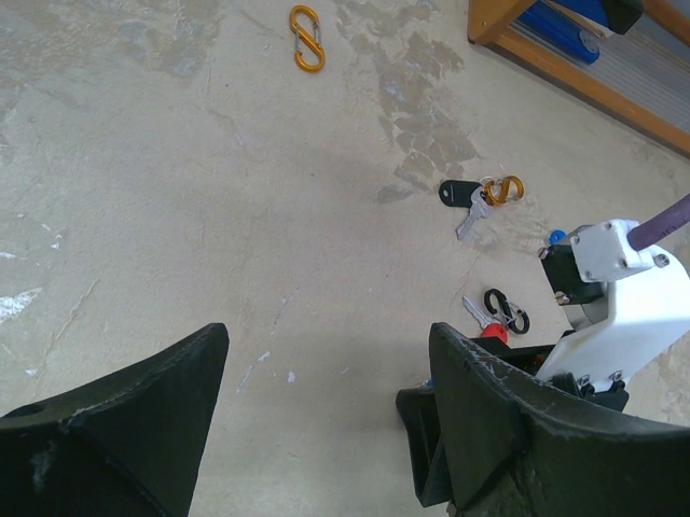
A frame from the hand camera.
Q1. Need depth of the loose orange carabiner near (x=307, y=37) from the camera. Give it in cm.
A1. 30.5

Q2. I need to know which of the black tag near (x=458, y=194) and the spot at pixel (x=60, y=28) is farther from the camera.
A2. black tag near (x=458, y=194)

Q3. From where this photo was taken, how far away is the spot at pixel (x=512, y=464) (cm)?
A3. 7.4

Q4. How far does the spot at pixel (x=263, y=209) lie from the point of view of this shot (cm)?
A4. 27.4

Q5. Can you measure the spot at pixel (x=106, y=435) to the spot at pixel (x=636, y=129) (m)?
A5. 0.594

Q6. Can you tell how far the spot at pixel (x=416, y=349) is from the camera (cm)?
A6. 30.8

